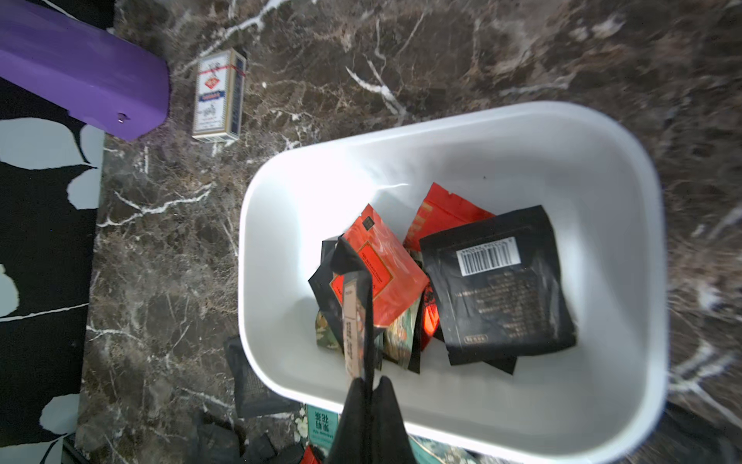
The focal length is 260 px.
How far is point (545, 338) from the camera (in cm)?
16.3
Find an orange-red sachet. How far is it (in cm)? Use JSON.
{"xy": [380, 268], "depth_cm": 19.7}
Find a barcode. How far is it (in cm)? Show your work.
Position in the image: (489, 256)
Edges: (459, 263), (517, 249)
Span in pixels = √((517 - 459)² + (263 - 249)²) = 60 px
Real span ≈ 3.6 cm
Distance from the camera = focal length × real span / span in pixels = 260 × 3.6 / 60 = 15.6 cm
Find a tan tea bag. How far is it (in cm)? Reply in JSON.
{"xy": [352, 322], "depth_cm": 9.7}
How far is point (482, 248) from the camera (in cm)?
16.8
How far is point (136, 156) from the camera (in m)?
0.39
